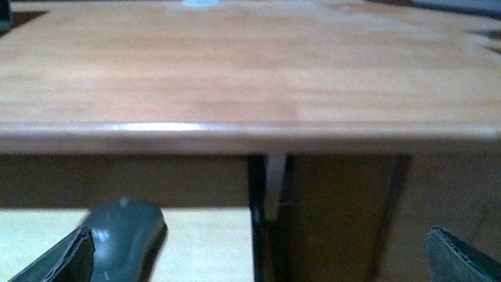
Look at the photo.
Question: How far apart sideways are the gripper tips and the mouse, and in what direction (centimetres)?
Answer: 7.3 centimeters left.

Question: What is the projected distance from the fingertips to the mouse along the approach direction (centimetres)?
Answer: 12.0 centimeters from the fingertips.

